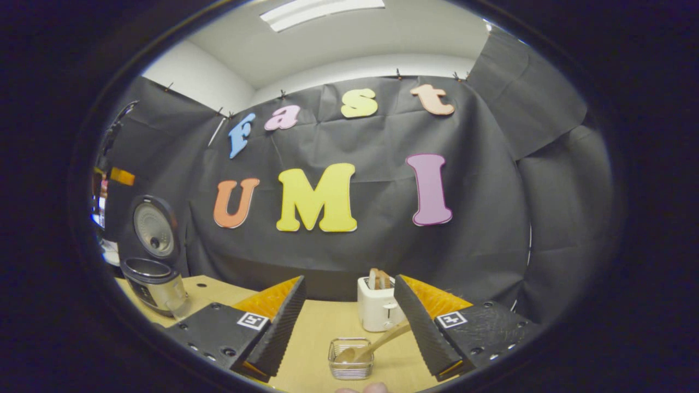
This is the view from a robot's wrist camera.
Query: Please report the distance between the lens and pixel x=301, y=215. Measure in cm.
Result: About 71.7 centimeters.
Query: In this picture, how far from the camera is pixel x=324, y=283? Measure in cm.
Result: About 65.6 centimeters.
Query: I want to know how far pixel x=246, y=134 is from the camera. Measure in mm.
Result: About 942 millimeters.
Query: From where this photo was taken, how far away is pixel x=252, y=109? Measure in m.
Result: About 1.008 meters.
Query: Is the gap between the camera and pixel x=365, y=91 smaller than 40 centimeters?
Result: No.
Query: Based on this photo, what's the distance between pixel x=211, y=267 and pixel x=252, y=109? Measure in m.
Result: About 1.280 meters.
